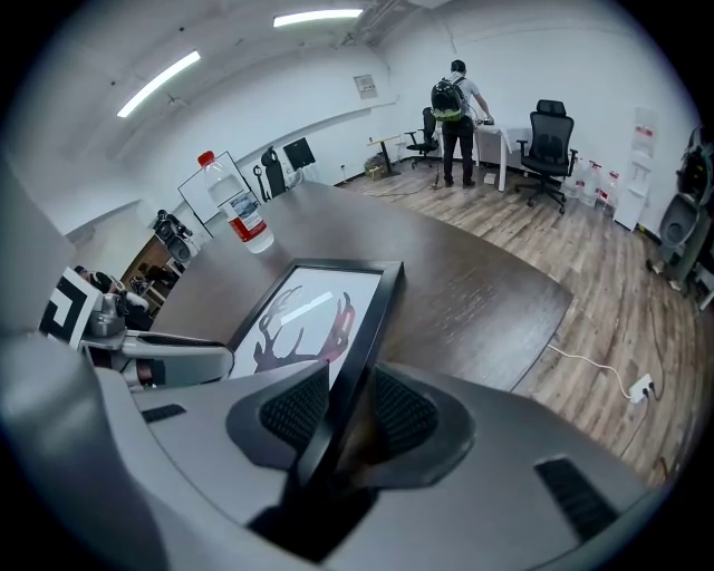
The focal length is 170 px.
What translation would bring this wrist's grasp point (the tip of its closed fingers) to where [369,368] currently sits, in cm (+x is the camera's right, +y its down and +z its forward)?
(1.7, 0.7, 0.0)

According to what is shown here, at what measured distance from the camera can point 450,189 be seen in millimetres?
1907

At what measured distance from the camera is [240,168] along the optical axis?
2.517m

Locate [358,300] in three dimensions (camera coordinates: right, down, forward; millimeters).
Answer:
(3, 18, 145)

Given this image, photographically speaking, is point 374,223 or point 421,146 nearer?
point 374,223

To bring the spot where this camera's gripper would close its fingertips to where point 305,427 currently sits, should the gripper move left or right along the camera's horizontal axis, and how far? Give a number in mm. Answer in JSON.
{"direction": "left", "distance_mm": 22}

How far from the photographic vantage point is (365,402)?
9.5cm

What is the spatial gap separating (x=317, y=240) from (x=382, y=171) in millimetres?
3782

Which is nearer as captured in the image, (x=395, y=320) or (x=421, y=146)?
(x=395, y=320)

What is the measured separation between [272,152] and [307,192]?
140.4cm

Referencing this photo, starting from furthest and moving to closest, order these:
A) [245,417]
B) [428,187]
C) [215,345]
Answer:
[428,187]
[215,345]
[245,417]

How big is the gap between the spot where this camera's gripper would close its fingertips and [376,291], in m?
0.062

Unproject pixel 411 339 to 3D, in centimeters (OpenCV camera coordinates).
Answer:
(4.1, 4.3, 11.6)

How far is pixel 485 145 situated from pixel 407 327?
3.497 metres

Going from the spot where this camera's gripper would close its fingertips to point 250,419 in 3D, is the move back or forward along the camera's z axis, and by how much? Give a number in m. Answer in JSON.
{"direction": "back", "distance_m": 0.062}

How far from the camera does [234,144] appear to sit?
2194mm

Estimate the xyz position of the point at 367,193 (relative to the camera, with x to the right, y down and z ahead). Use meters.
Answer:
(0.215, -1.502, 2.714)

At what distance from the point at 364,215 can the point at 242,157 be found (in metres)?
3.757

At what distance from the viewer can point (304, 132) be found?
2620 mm

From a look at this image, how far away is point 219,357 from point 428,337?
0.178 meters

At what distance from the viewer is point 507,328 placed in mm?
93

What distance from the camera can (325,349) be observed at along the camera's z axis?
4.82 inches

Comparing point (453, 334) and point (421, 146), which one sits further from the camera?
point (421, 146)

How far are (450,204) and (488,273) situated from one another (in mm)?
1981

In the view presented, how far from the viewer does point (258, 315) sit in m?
0.176

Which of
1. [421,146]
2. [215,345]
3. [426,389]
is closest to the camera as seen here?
[426,389]

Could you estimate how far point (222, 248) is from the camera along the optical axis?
522 millimetres
